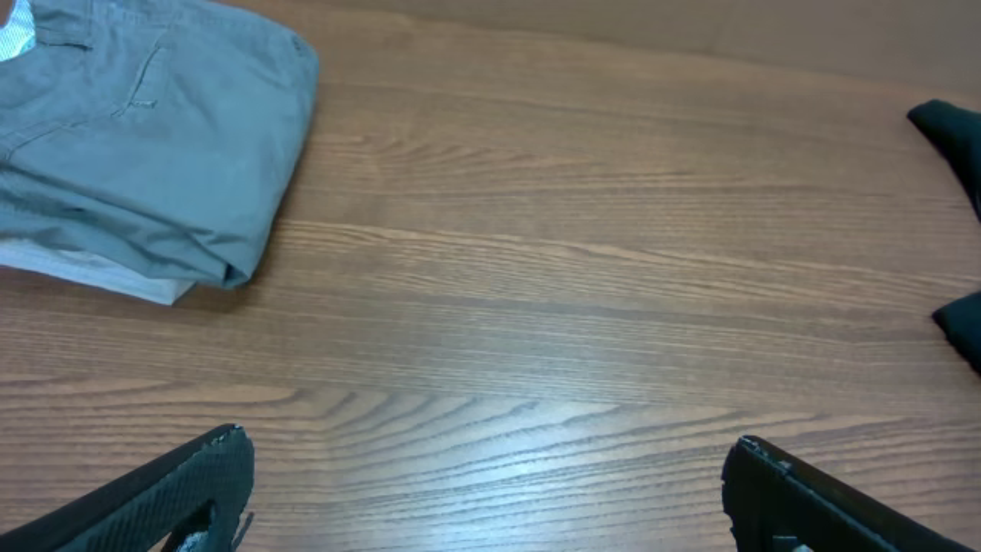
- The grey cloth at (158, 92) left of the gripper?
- Yes.
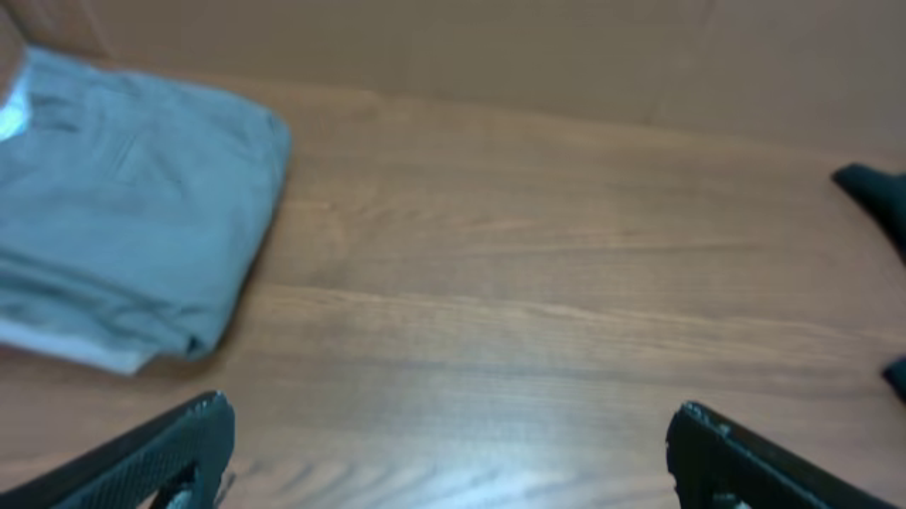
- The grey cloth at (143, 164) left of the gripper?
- Yes.
